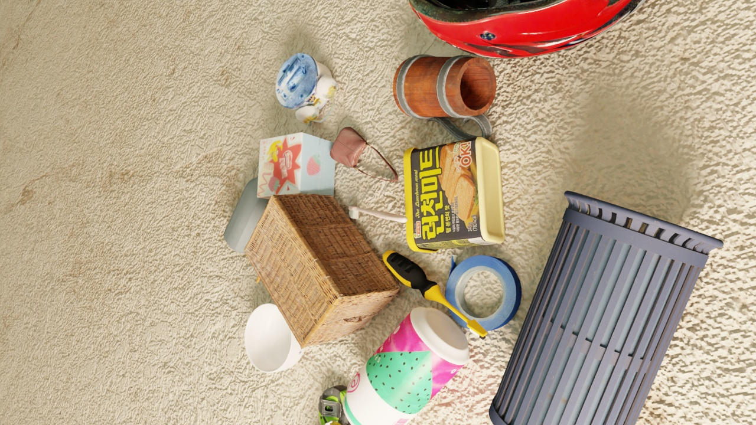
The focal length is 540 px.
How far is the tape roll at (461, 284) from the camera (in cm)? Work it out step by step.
Edges: (444, 294), (521, 293)
True size ≈ 9.3 cm
Size in the image = √((521 − 444)² + (294 − 293)²) = 77 px
Depth = focal length × true size / size in the image = 540 × 9.3 / 77 = 65.2 cm
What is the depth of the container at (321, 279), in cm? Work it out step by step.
Edges: (269, 199), (363, 327)
True size ≈ 21.9 cm
Size in the image = √((363 − 269)² + (327 − 199)²) = 159 px
Depth = focal length × true size / size in the image = 540 × 21.9 / 159 = 74.4 cm
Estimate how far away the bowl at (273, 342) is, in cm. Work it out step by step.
Edges: (253, 310), (288, 369)
True size ≈ 10.5 cm
Size in the image = √((288 − 253)² + (369 − 310)²) = 69 px
Depth = focal length × true size / size in the image = 540 × 10.5 / 69 = 82.2 cm
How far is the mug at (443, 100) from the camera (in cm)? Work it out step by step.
Edges: (393, 94), (495, 94)
True size ≈ 12.8 cm
Size in the image = 495 − 393 = 102 px
Depth = focal length × true size / size in the image = 540 × 12.8 / 102 = 67.8 cm
